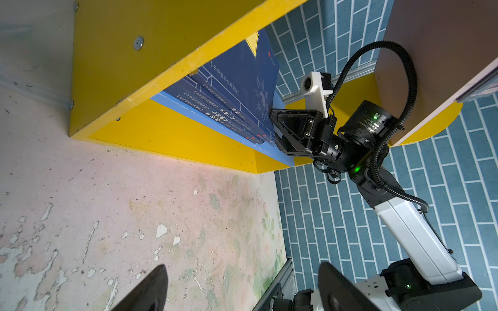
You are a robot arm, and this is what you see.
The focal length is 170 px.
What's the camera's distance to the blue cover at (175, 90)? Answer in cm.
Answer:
14.9 cm
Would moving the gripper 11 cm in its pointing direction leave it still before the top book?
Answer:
yes
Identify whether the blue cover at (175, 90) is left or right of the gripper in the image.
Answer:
left
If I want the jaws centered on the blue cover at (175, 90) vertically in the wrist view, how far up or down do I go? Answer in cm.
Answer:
up 7.8 cm
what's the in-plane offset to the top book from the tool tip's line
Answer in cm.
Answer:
left 0.3 cm, up 8.7 cm
